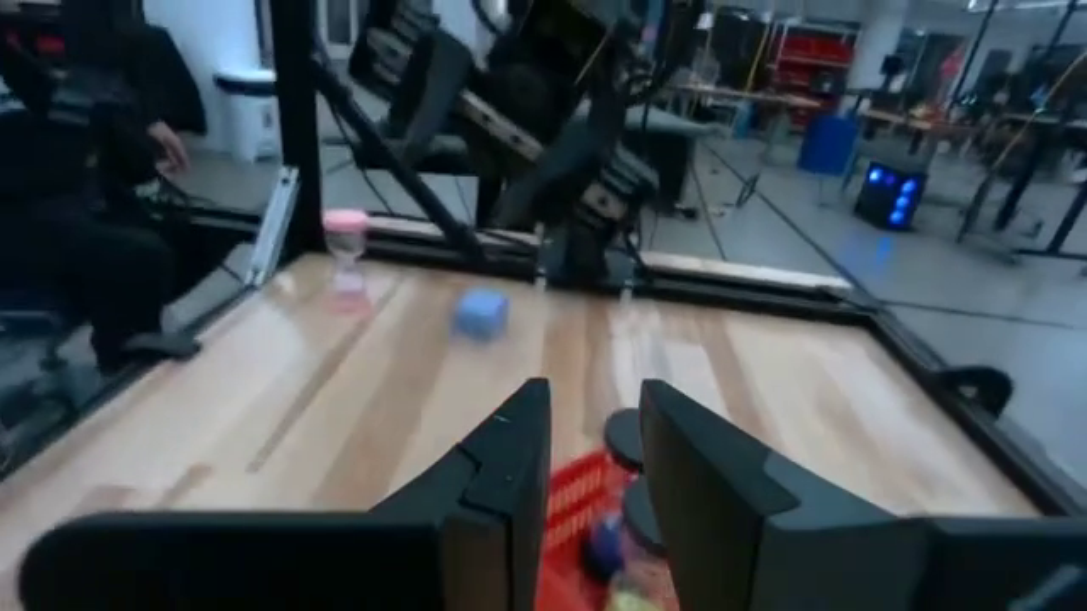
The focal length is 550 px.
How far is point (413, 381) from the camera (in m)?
0.489
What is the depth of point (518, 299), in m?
0.660
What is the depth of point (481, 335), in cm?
56.8
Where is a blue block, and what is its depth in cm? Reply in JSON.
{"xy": [481, 314], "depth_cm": 56.0}
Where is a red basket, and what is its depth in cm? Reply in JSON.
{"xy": [580, 499], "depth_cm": 34.2}
